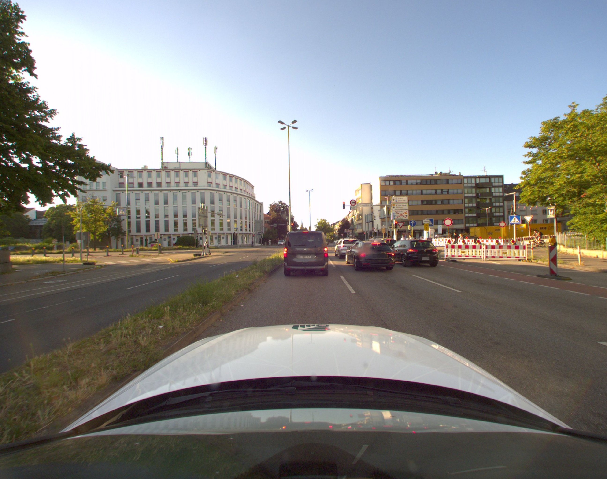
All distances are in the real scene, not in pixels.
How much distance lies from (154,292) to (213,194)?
61.0 meters

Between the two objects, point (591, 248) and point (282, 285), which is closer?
point (282, 285)

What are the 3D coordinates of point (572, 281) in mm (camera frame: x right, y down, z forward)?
(8794, 1423, 7552)

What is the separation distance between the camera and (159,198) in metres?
60.3

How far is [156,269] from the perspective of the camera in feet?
46.4

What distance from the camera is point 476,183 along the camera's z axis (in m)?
63.6

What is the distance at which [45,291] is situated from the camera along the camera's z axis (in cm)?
825

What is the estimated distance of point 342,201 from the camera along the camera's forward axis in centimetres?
2611

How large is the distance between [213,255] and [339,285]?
22035 millimetres

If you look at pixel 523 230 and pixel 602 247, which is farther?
pixel 523 230

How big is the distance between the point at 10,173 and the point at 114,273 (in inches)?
274

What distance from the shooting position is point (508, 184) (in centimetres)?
6985

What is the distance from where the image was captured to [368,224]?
56.5m

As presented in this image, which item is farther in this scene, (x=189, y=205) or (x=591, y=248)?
(x=189, y=205)

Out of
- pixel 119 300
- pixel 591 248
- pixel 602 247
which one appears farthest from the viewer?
pixel 591 248

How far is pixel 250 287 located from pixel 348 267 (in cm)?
665

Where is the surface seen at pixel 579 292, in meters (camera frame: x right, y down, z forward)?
(7.25, 1.43, 6.05)

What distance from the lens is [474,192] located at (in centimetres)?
6363

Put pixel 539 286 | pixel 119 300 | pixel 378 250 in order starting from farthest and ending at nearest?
pixel 378 250, pixel 539 286, pixel 119 300

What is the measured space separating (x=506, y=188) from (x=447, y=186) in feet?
69.1

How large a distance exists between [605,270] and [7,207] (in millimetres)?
32268

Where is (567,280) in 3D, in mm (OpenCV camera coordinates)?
(8986, 1435, 7858)

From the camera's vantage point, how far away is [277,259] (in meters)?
14.3
